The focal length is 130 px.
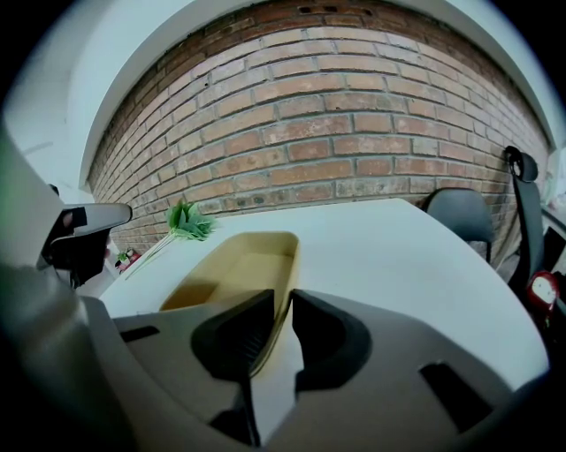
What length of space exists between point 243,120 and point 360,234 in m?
0.397

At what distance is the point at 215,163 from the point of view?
36.7 centimetres

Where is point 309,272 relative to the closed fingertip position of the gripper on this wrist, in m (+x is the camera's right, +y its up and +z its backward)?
(0.043, -0.015, -0.071)

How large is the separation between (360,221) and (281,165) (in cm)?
24.4

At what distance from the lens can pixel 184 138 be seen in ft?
1.104

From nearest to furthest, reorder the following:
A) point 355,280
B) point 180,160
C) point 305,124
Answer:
point 355,280, point 305,124, point 180,160

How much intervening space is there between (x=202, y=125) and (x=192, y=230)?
0.317 meters

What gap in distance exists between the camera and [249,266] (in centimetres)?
18.4

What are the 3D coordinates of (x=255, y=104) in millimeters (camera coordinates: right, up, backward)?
(-73, 314, -276)

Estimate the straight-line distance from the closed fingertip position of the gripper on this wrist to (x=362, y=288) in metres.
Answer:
0.109

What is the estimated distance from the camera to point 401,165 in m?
0.284

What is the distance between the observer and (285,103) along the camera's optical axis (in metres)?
0.268

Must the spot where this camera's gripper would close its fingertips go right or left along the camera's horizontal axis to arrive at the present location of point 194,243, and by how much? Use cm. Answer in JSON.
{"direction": "left", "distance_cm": 22.6}

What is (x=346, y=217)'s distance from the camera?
29.1 cm

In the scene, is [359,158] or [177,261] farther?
[359,158]

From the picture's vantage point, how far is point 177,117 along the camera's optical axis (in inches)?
11.90

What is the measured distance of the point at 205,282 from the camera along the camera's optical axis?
0.153 meters

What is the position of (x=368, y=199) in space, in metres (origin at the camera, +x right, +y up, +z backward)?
(0.250, 0.073, -0.348)

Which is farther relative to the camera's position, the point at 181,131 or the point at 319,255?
the point at 181,131

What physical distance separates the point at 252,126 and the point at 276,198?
8.37 inches

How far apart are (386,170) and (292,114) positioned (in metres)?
0.296

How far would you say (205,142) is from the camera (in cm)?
33.9

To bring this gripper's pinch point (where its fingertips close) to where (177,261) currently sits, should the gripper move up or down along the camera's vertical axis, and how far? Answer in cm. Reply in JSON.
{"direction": "down", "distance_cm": 3.2}

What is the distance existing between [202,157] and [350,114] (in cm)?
44.1

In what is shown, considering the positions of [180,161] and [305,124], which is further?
[180,161]

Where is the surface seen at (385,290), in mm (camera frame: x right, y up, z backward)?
(120, -78, -125)

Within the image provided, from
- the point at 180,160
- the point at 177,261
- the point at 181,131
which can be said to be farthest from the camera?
the point at 180,160
